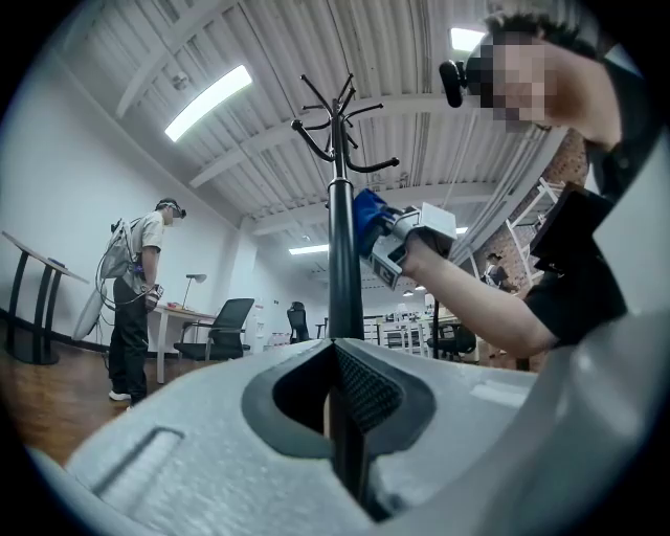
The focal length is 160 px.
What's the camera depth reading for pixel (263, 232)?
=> 336 centimeters
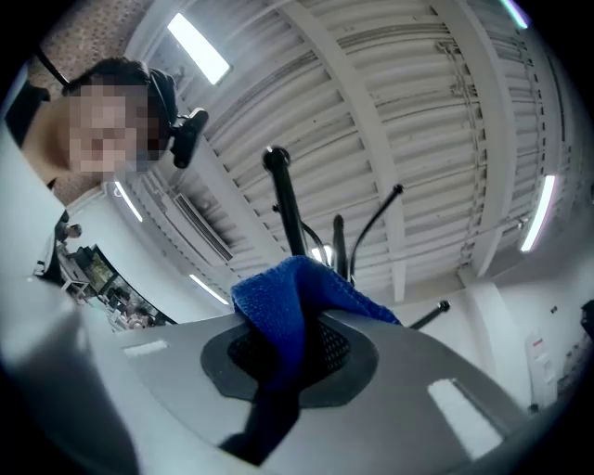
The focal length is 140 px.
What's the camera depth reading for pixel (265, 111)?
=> 120 centimeters
